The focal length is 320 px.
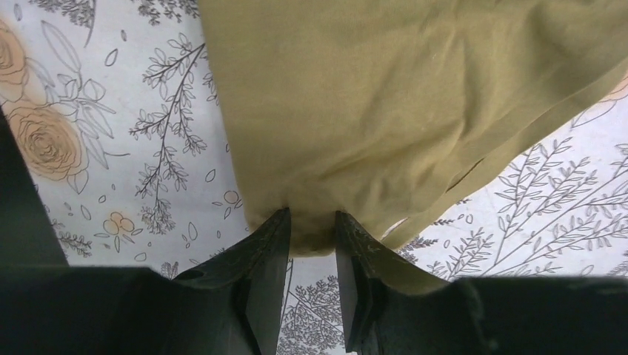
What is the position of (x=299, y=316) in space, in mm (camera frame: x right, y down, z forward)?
(-9, 81, 188)

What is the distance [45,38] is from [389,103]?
0.141m

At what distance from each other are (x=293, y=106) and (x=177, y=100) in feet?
0.165

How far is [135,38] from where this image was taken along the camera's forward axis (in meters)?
0.125

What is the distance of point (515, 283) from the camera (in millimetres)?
33

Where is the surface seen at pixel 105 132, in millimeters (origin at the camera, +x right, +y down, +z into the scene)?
(-96, -22, 144)

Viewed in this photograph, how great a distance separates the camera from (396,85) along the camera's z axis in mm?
120

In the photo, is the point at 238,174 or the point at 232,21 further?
the point at 238,174

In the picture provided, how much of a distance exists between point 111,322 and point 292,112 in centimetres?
10.8

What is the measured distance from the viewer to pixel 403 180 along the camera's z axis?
0.439 ft

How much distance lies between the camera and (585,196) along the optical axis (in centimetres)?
13.9

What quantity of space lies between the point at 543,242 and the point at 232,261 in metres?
0.148

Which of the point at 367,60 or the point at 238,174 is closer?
the point at 367,60

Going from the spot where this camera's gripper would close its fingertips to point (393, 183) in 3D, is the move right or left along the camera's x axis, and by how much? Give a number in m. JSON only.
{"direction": "right", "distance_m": 0.035}

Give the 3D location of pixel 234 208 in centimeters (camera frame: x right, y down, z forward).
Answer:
(-4.0, 1.3, 15.7)

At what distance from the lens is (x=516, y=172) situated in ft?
0.449

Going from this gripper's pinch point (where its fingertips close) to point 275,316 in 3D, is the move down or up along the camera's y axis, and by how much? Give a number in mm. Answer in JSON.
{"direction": "down", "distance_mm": 26}

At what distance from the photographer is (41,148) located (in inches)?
5.93

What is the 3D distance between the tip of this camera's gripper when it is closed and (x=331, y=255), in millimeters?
27

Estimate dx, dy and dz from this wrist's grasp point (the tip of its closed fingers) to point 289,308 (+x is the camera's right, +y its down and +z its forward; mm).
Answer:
(-13, 56, 36)

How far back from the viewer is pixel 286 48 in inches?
4.68

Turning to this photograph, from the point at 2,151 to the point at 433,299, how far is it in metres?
0.192

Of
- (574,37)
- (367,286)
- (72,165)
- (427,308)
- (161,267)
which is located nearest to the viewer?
(427,308)

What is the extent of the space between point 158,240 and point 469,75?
16.7 centimetres

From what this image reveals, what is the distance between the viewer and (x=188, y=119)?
138 millimetres

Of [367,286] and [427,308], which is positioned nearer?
[427,308]

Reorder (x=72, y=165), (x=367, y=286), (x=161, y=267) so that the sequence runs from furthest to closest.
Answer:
(x=161, y=267), (x=72, y=165), (x=367, y=286)
